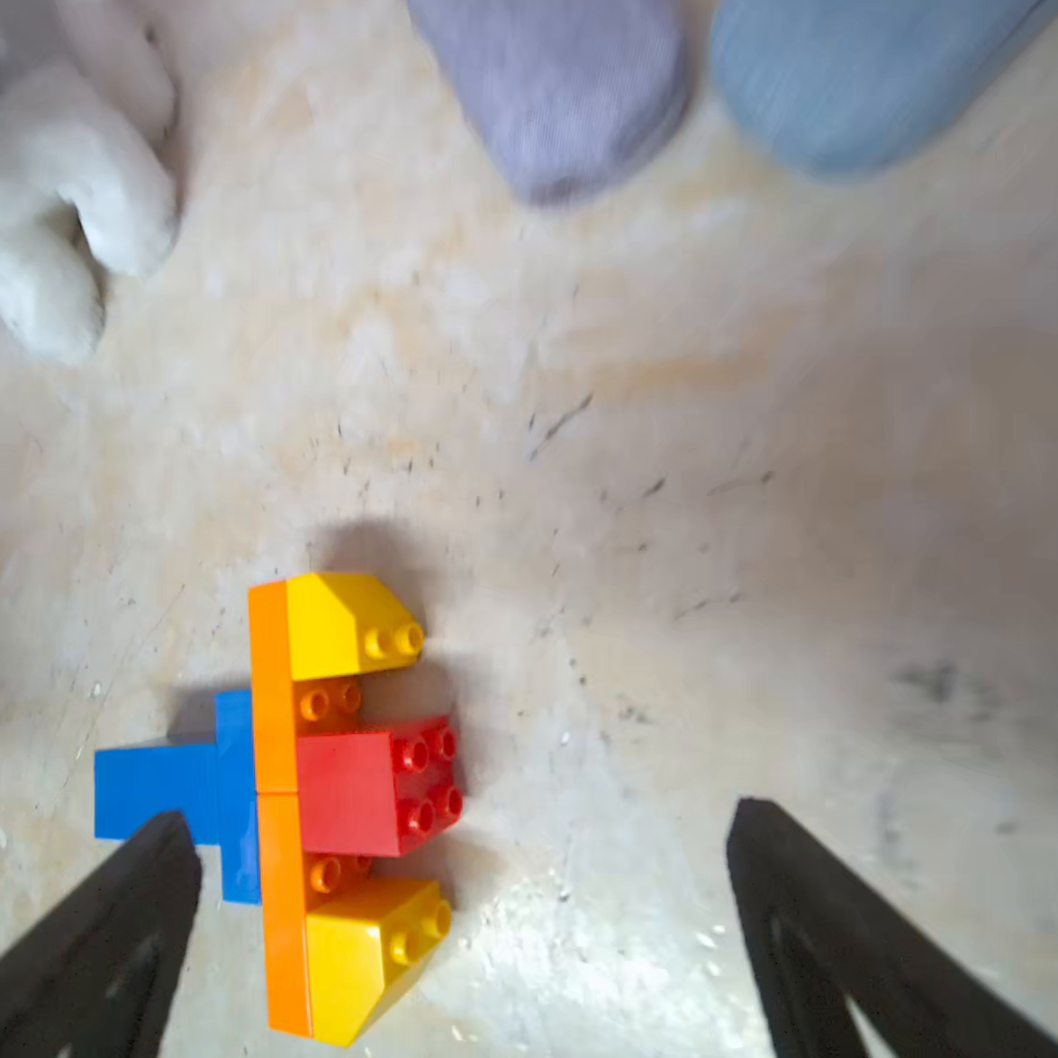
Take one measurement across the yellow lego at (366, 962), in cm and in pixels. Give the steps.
Real size ~ 3.5 cm
Edges: (308, 964), (426, 960)
Size in the image = sqrt((426 - 308)**2 + (964 - 960)**2) = 118 px
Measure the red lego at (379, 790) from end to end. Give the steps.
Real size ~ 4.9 cm
Edges: (299, 799), (455, 783)
Size in the image = sqrt((455 - 299)**2 + (799 - 783)**2) = 157 px
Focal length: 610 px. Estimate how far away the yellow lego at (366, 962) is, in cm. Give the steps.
Distance from the camera = focal length * real size / size in the image = 610 * 3.5 / 118 = 18.1 cm
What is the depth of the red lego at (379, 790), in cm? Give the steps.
Distance from the camera = focal length * real size / size in the image = 610 * 4.9 / 157 = 19.0 cm
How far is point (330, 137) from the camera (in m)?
0.273
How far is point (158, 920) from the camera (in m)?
0.086
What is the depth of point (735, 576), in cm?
16.6
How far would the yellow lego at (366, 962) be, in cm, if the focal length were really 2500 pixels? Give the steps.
Distance from the camera = focal length * real size / size in the image = 2500 * 3.5 / 118 = 74.2 cm
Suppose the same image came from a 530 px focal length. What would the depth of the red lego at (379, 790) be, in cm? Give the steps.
Distance from the camera = focal length * real size / size in the image = 530 * 4.9 / 157 = 16.5 cm
